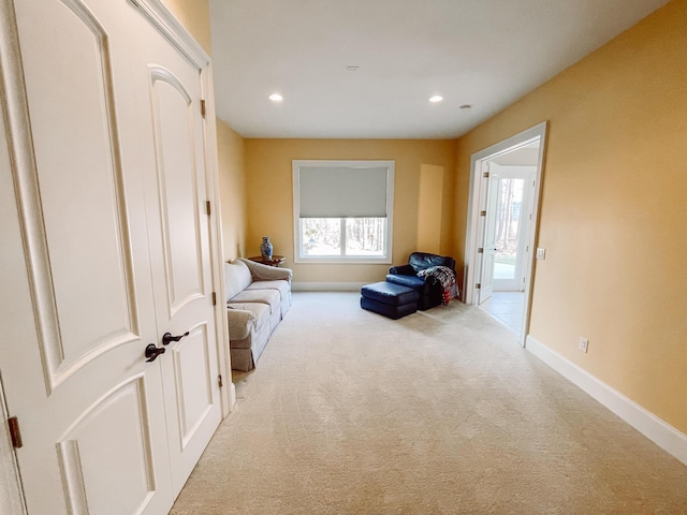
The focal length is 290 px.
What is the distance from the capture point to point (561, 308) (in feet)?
8.91

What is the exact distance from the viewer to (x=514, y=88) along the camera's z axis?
302 centimetres

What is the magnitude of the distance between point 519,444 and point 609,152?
7.25ft

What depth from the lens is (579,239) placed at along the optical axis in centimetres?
253

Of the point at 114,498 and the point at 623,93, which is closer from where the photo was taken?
the point at 114,498

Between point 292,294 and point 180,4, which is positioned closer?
point 180,4

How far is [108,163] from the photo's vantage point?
1058mm

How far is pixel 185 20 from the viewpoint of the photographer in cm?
156

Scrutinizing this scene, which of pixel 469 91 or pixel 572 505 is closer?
pixel 572 505

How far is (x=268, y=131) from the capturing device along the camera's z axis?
468 centimetres

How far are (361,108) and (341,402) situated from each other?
3246 mm

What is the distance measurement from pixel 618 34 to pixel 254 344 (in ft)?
12.5

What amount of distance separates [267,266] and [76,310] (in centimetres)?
360

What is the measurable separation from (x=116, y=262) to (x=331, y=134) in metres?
4.35

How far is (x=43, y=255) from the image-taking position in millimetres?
829

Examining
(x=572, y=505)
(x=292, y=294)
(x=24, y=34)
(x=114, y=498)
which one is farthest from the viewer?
(x=292, y=294)

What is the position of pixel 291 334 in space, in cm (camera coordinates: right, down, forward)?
(-63, 93, 358)

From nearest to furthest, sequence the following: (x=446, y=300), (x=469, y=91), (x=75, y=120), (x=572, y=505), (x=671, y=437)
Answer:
1. (x=75, y=120)
2. (x=572, y=505)
3. (x=671, y=437)
4. (x=469, y=91)
5. (x=446, y=300)

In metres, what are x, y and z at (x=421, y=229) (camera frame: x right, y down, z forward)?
(1.44, -0.52, 5.43)

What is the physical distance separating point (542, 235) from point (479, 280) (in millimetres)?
1846

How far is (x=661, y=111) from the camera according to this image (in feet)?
6.13

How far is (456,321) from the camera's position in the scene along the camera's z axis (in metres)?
4.03

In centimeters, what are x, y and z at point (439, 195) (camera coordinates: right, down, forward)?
(175, -112, 535)
